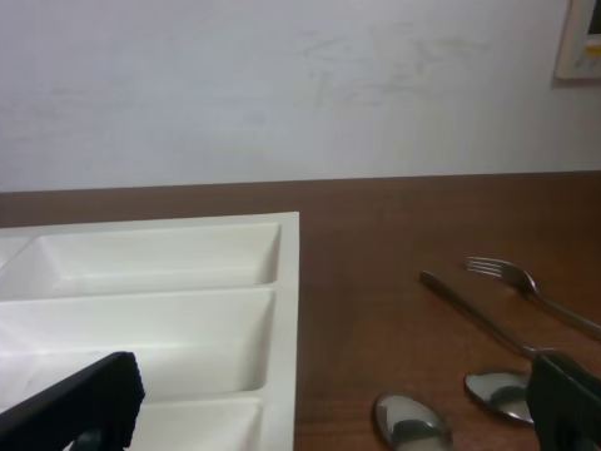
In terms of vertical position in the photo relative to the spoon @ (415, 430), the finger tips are further up.
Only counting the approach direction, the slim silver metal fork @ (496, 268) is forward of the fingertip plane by 11.2 inches.
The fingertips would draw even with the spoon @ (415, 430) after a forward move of 4.4 inches.
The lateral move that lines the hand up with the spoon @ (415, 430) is 2.2 inches right.
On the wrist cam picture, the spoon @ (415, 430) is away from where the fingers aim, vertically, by 6.3 inches down.
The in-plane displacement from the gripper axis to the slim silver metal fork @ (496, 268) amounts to 6.6 inches right and 5.5 inches down.
